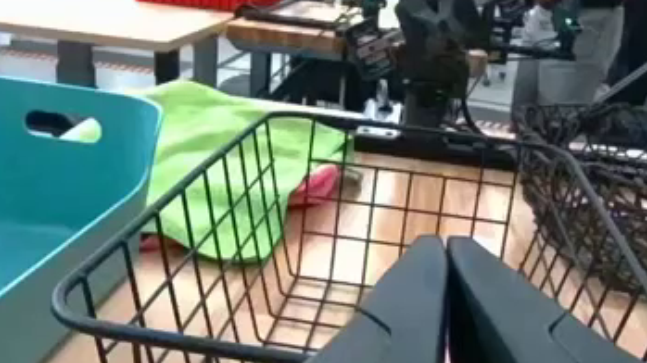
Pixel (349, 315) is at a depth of 424 mm.
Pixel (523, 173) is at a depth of 508 mm.
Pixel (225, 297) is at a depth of 418 mm.
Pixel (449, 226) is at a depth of 558 mm.
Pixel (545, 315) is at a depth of 71 mm.
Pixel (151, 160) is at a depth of 418 mm.
